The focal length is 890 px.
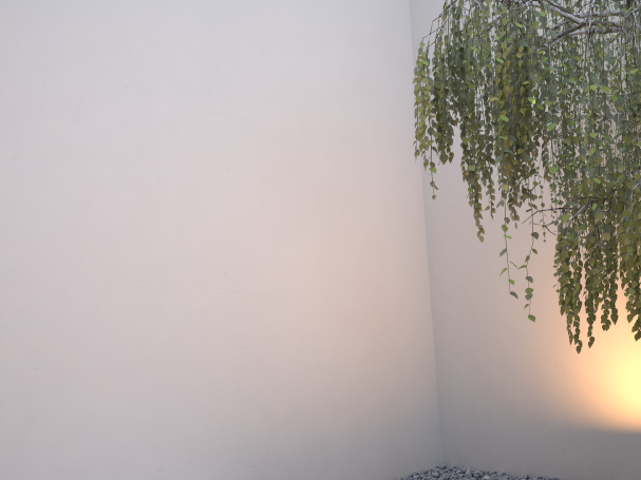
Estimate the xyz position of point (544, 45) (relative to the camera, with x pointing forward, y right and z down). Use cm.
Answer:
(298, 73, -66)

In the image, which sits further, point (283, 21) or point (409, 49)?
point (409, 49)

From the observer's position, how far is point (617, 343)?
4.23m

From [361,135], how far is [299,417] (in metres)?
1.60

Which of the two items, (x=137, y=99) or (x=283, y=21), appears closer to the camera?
(x=137, y=99)

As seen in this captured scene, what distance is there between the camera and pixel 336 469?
15.9ft

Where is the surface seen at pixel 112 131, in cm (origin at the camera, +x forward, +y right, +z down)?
(436, -90, -47)

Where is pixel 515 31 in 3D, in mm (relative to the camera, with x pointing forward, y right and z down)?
(2778, 589, -653)

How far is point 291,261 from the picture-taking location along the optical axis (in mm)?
4829

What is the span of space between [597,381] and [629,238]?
222 centimetres

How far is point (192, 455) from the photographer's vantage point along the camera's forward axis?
4.41m

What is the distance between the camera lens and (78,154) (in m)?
4.27

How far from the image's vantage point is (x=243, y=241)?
184 inches

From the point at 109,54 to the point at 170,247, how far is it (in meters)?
0.89

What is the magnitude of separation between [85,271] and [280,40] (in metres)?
1.57

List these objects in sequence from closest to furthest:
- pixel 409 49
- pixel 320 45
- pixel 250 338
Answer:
pixel 250 338 → pixel 320 45 → pixel 409 49

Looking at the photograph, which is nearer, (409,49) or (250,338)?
(250,338)

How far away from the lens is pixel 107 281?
4276 millimetres

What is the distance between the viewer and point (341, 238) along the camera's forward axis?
502 centimetres

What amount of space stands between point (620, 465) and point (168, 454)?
2.18 meters

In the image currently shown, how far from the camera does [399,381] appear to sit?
516 cm

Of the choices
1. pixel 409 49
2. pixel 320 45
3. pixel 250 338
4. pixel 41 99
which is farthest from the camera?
pixel 409 49

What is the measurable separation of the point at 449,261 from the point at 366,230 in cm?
52
